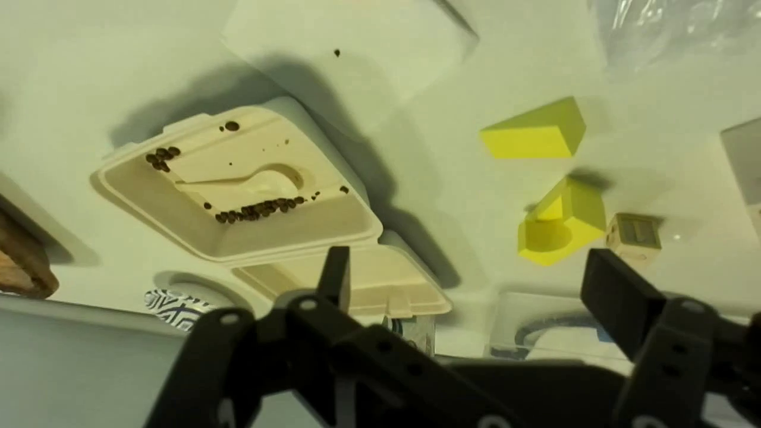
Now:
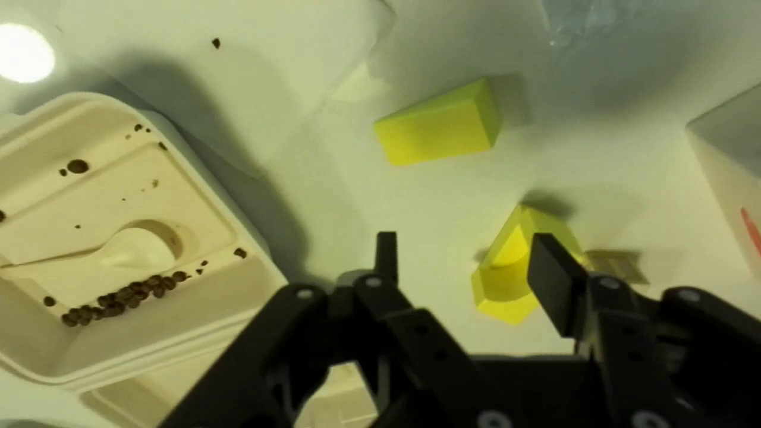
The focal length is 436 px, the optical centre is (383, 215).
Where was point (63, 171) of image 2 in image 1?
[221, 128]
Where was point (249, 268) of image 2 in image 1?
[349, 200]
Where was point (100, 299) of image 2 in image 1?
[242, 208]
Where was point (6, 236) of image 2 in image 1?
[179, 165]
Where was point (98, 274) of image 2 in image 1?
[242, 194]
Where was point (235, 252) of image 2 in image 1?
[340, 188]
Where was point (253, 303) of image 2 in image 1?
[351, 228]
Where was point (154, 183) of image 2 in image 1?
[286, 141]
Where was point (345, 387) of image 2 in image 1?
[414, 281]
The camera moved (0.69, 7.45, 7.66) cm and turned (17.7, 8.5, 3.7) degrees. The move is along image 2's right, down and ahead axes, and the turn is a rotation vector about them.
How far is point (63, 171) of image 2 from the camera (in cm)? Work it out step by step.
In image 1: (221, 128)
Lens distortion: small
Without the rotation = (221, 128) rotated by (-17.7, -8.5, -3.7) degrees = (143, 276)
Shift in y = 276 - 171 = 105 px
Pixels from centre = 276 - 215 = 61 px
Depth = (focal length · move down - pixels from centre · move ahead) / shift = (436 · 7.45 - 61 · 7.66) / 105 = (3248.2 - 467.26) / 105 = 2780.94 / 105 = 26.5 cm
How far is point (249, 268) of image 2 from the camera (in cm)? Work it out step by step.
In image 1: (349, 200)
Lens distortion: small
Without the rotation = (349, 200) rotated by (-17.7, -8.5, -3.7) degrees = (283, 344)
Shift in y = 344 - 268 = 76 px
Pixels from centre = 344 - 215 = 129 px
Depth = (focal length · move down - pixels from centre · move ahead) / shift = (436 · 7.45 - 129 · 7.66) / 76 = (3248.2 - 988.14) / 76 = 2260.06 / 76 = 29.7 cm
